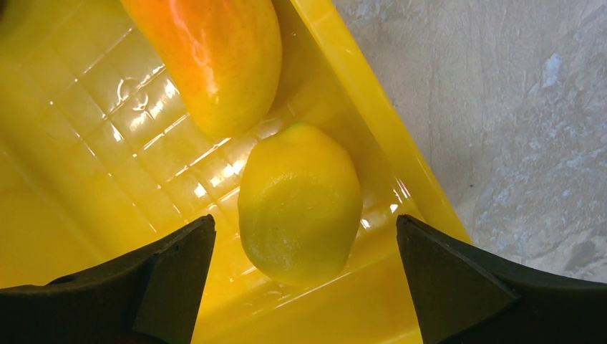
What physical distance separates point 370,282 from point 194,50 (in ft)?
0.511

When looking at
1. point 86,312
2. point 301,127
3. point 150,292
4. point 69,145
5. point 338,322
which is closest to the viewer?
point 86,312

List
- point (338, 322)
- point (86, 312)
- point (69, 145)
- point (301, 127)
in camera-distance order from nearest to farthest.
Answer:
point (86, 312)
point (301, 127)
point (338, 322)
point (69, 145)

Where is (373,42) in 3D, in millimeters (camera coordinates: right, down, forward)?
(34, -71, 165)

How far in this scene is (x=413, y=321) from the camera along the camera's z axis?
0.479 feet

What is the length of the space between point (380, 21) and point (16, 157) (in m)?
0.254

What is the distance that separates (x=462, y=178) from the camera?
0.180 m

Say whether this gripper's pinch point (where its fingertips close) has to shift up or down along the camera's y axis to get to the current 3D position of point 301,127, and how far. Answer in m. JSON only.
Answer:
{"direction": "up", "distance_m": 0.049}

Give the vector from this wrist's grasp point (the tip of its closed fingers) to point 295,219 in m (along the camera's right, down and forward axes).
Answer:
(-0.004, -0.008, -0.014)

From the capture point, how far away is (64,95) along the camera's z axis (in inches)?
7.63

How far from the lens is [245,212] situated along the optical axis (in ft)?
0.462

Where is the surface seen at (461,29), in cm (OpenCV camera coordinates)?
(7.8, -7.6, 15.8)

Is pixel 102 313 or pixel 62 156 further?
pixel 62 156

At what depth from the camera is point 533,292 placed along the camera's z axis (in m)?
0.063

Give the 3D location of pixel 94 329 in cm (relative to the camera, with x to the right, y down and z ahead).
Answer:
(-4.8, 3.4, 6.9)

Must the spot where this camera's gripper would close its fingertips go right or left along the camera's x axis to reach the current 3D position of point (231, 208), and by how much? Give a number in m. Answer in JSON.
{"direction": "left", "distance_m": 0.049}

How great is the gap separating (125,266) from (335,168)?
86mm

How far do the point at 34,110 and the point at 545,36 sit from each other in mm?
302

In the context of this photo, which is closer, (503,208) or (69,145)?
(503,208)

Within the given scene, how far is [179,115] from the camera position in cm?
18.9

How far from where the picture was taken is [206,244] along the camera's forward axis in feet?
0.470

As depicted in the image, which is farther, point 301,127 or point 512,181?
point 512,181

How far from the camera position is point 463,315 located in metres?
0.091

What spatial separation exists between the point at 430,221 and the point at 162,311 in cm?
10.4

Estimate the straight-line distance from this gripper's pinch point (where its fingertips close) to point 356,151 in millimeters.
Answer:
60

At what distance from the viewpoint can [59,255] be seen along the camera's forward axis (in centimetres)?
20.9

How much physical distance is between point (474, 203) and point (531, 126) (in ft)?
0.169
